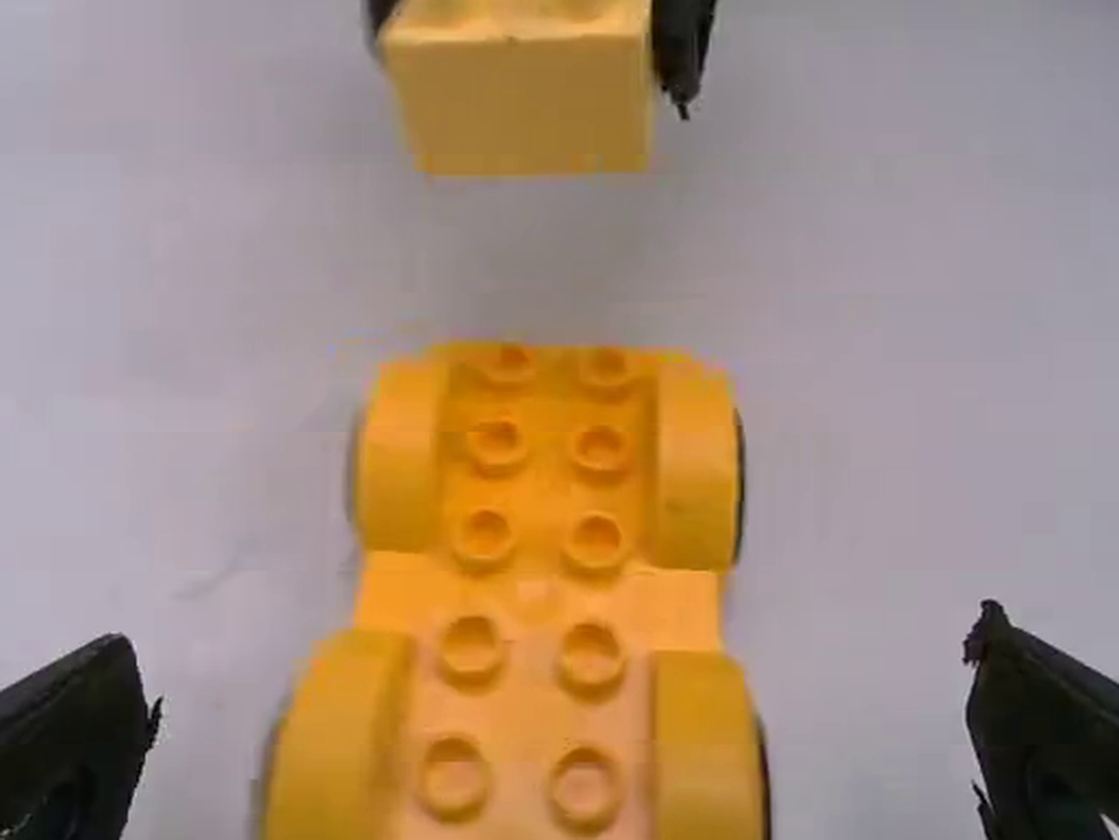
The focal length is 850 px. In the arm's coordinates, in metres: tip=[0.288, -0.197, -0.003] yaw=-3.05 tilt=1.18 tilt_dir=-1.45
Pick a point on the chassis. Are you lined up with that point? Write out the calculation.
Chassis: pixel (538, 602)
Going straight down, the gripper lands at: (567, 722)
Gap right in the image ≈ -0.004 m
Gap up in the image ≈ 0.016 m
Image right, in the arm's axes = (cos(yaw), sin(yaw)) = (cos(-3.05), sin(-3.05)) = (-0.996, -0.091)
Image up, in the arm's axes = (-sin(yaw), cos(yaw)) = (0.091, -0.996)
Move = gap right × image right + gap up × image up = -0.004 × (-0.996, -0.091) + 0.016 × (0.091, -0.996) = (0.005, -0.016) m
New position = tip + move = (0.288, -0.197) + (0.005, -0.016) = (0.293, -0.213) m
Length of the move = √(0.005² + (-0.016)²) = 0.017 m
Lined up (within 0.02 m)? 0.017 < 0.02, so yes
